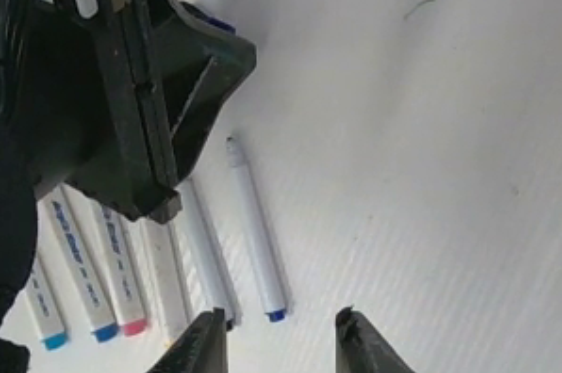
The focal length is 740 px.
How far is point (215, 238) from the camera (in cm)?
33.9
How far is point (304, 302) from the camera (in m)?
0.331
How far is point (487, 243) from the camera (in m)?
0.302
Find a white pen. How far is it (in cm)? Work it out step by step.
Position in the image: (263, 262)
Endpoints: (231, 136), (279, 320)
Apparent size = sqrt((279 - 231)^2 + (320 - 136)^2) = 190 px
True size ≈ 8.4 cm
Distance = focal length * true size / apparent size = 740 * 8.4 / 190 = 32.7 cm
